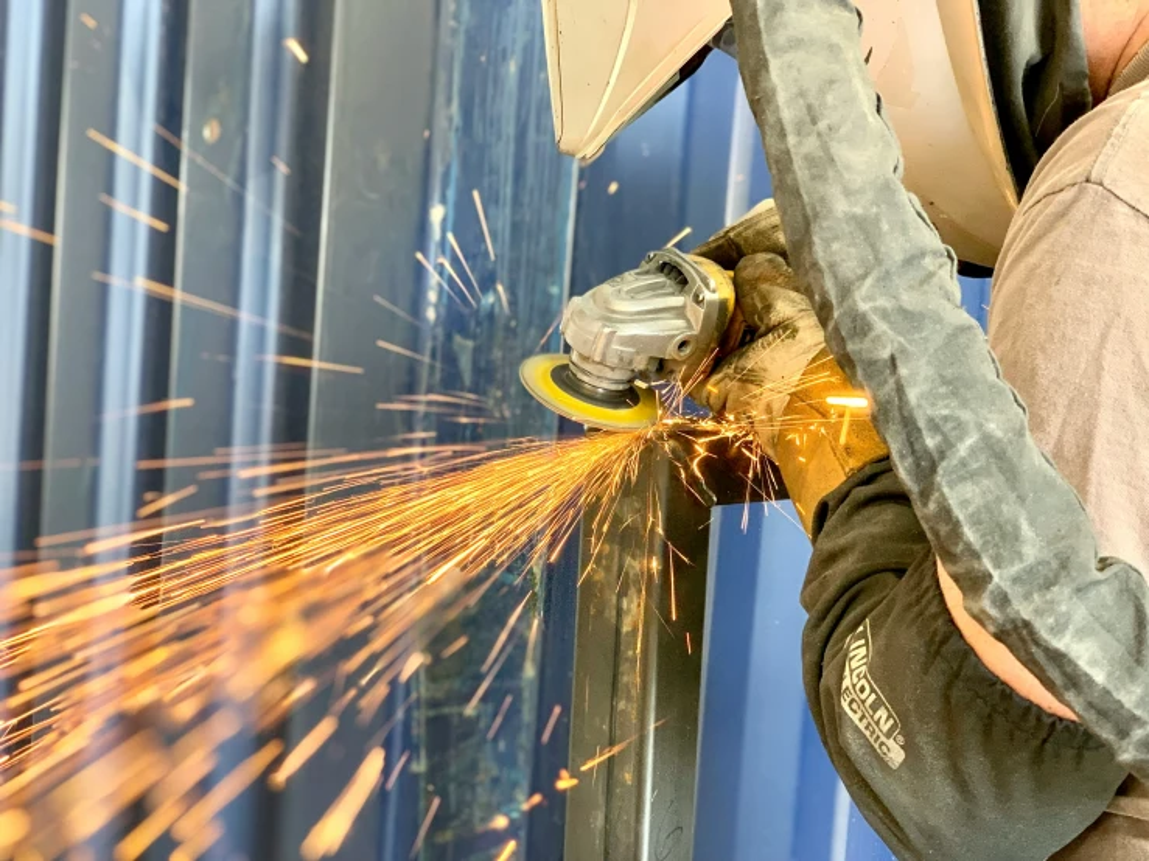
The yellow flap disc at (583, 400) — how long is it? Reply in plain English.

The estimate for the length of the yellow flap disc at (583, 400) is 4.9 in.

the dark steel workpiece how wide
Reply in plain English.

The physical width of the dark steel workpiece comes out to 4.2 in.

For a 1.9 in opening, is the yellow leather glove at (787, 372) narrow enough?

No

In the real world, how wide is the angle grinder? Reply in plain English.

The real-world width of the angle grinder is close to 4.4 in.

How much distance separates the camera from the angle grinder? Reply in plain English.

The camera depth at the angle grinder is 42.7 in.

